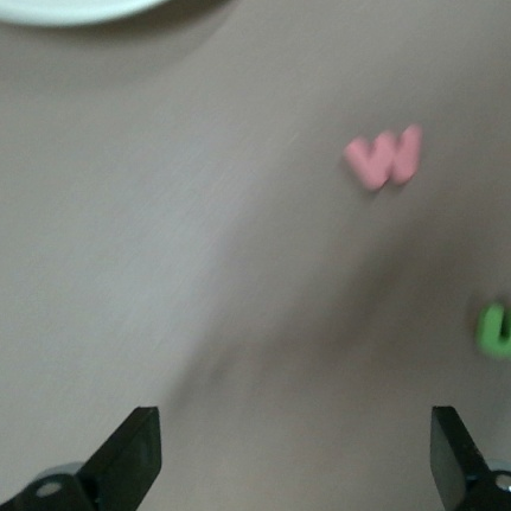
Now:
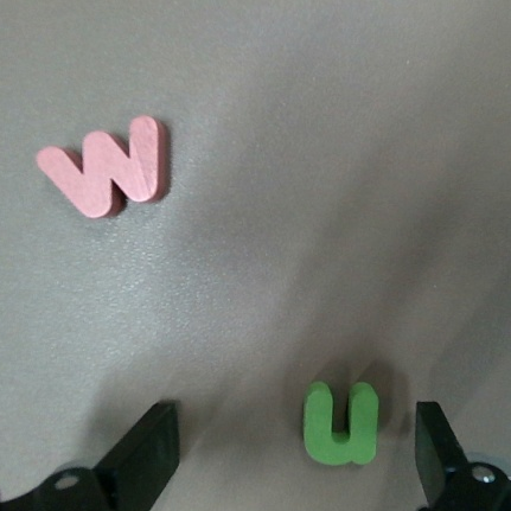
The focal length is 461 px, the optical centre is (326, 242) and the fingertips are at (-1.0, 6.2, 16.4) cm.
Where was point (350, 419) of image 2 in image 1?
out of view
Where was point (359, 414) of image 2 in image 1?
out of view
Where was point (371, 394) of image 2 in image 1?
out of view
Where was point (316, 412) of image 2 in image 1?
[491, 322]
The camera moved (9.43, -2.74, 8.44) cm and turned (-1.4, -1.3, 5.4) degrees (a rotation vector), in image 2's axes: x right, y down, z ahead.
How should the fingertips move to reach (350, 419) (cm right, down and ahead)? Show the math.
Same point in image 1: out of view, so can't triangulate
Depth: about 14.5 cm
Right of the camera = (x - centre x) * depth / focal length = (350 - 326) * 14.5 / 461 = 0.8 cm
Down from the camera = (y - centre y) * depth / focal length = (419 - 242) * 14.5 / 461 = 5.6 cm
From the fingertips = (right, down, depth) - fingertips = (0.8, 5.6, 14.5) - (-1.0, 6.2, 16.4) = (1.8, -0.6, -1.9) cm
Between the fingers? yes
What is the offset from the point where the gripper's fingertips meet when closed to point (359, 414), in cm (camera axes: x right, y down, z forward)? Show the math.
Same point in image 1: out of view, so can't triangulate
Depth: about 14.5 cm
Right of the camera = (x - centre x) * depth / focal length = (359 - 326) * 14.5 / 461 = 1.0 cm
Down from the camera = (y - centre y) * depth / focal length = (414 - 242) * 14.5 / 461 = 5.4 cm
From the fingertips = (right, down, depth) - fingertips = (1.0, 5.4, 14.5) - (-1.0, 6.2, 16.4) = (2.0, -0.8, -1.9) cm
Between the fingers? maybe
